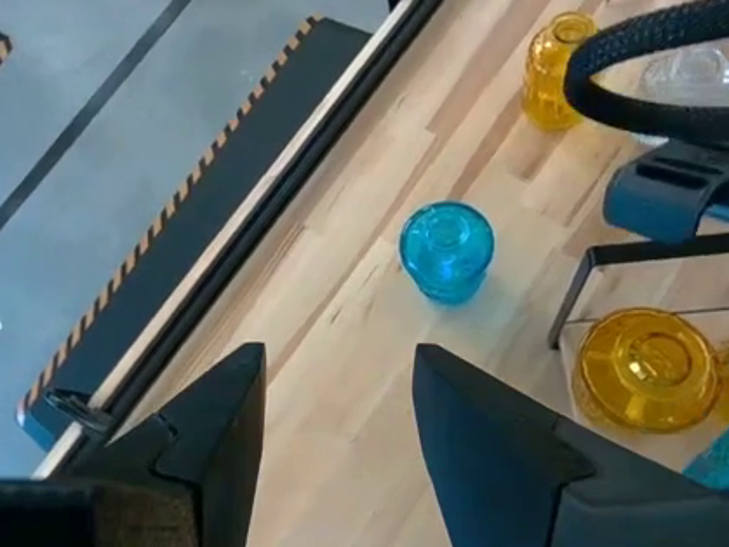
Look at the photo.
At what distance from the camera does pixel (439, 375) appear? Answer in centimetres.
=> 9.1 cm.
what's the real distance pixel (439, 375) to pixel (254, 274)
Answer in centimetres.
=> 46.5 cm.
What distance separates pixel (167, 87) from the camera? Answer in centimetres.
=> 180.1 cm.
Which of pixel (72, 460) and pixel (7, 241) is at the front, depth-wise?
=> Pixel (72, 460).
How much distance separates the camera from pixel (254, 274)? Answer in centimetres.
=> 54.0 cm.
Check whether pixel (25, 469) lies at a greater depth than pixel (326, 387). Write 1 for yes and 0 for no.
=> 1
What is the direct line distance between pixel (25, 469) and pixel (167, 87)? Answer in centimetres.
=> 123.8 cm.
